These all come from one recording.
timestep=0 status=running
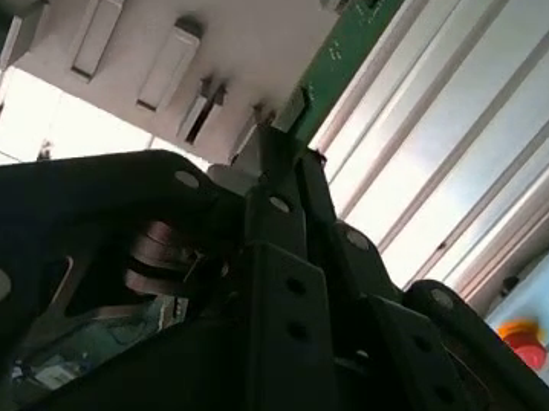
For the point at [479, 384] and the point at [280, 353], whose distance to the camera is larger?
My answer is the point at [479, 384].
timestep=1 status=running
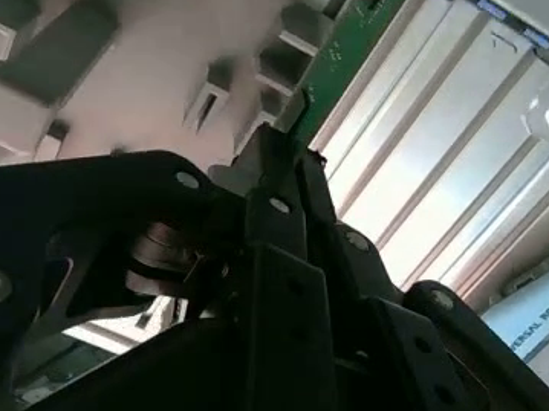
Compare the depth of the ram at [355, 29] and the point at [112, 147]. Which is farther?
That would be the point at [112, 147].
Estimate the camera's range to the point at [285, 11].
That's 34.1 cm.
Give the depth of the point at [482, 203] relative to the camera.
I'd say 42.3 cm.
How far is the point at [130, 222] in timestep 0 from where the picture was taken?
Its depth is about 10.3 cm.
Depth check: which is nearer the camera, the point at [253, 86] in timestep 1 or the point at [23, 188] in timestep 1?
The point at [23, 188] in timestep 1 is the nearer one.
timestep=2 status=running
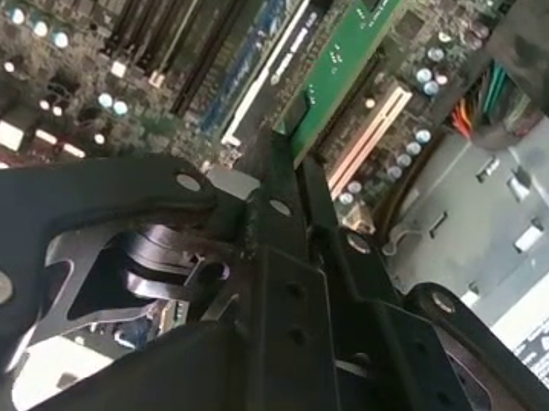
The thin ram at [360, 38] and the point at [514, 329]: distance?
approx 14.2 cm
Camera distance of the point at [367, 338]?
10.3 cm from the camera.
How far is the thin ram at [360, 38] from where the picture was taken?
Depth: 16.0 cm.
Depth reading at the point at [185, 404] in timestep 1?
Maybe 7.4 cm.
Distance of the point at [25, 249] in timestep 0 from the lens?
It's about 8.1 cm away.
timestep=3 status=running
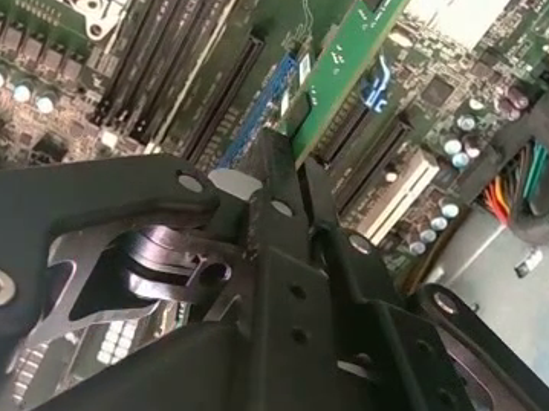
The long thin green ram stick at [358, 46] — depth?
It's roughly 16.1 cm from the lens.
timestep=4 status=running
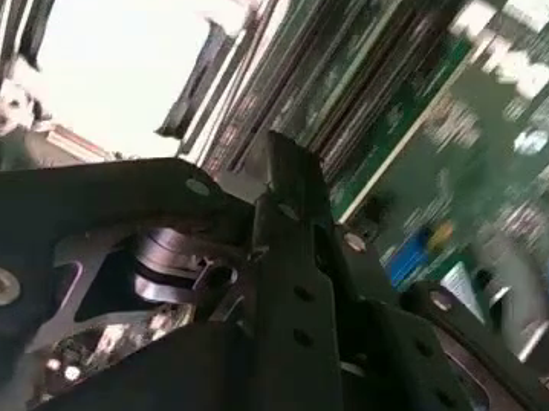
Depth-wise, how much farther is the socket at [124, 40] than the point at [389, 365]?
8.1 cm more distance.
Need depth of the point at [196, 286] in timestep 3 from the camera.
Estimated at 11.4 cm.
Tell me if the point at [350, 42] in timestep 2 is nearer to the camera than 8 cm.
nope
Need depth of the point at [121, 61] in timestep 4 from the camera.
About 17.8 cm from the camera.
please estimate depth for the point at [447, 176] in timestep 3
Around 30.7 cm.
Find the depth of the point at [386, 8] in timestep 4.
16.9 cm or so.
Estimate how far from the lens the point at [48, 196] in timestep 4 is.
Its depth is about 9.3 cm.
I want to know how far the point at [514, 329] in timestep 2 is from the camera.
I'd say 24.2 cm.
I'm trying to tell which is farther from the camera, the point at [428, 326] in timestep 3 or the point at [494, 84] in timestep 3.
That's the point at [494, 84] in timestep 3.
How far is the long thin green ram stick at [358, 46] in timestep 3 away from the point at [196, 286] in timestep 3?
Straight line: 8.2 cm.
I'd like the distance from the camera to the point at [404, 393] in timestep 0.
8.6 cm from the camera.
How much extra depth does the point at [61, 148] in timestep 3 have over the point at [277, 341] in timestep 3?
The point at [61, 148] in timestep 3 sits 23.1 cm further back.
